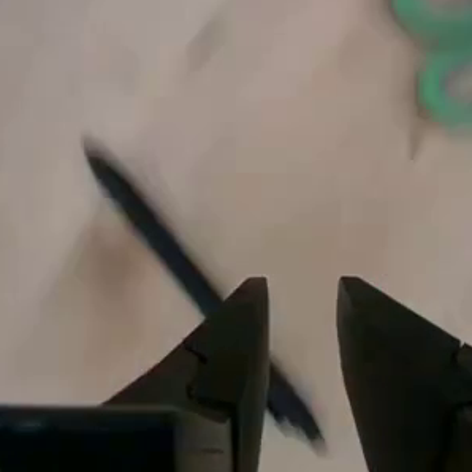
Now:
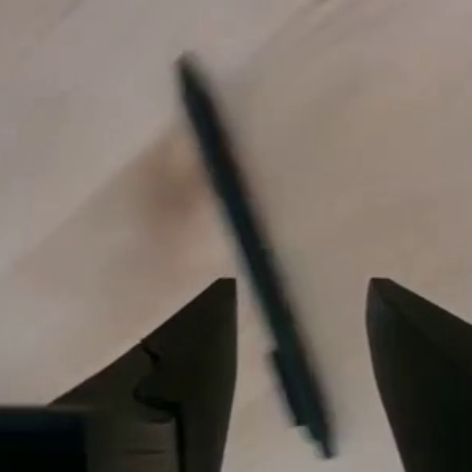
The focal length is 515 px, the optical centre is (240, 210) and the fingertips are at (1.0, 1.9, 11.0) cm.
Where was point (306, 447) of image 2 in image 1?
[303, 447]
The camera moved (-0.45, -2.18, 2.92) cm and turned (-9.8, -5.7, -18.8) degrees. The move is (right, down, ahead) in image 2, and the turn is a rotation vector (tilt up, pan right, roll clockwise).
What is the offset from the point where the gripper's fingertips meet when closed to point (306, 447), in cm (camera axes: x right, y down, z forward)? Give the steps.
Same point in image 1: (303, 447)
Lens distortion: small
Without the rotation = (303, 447) rotated by (9.8, 5.7, 18.8) degrees = (287, 365)
Parallax in y = 365 - 447 = -82 px
Pixels from centre = 365 - 210 = 155 px
Depth = (focal length × move down - pixels from centre × move ahead) / parallax = (515 × (-2.18) - 155 × 2.92) / (-82) = (-1122.7 - 452.6) / (-82) = -1575.3 / (-82) = 19.2 cm
Right of the camera = (x - centre x) × depth / focal length = (306 - 240) × 19.2 / 515 = 2.5 cm
Down from the camera = (y - centre y) × depth / focal length = (447 - 210) × 19.2 / 515 = 8.8 cm
Offset = (right, down, depth) - fingertips = (2.5, 8.8, 19.2) - (1.0, 1.9, 11.0) = (1.5, 6.9, 8.2) cm
Between the fingers? no
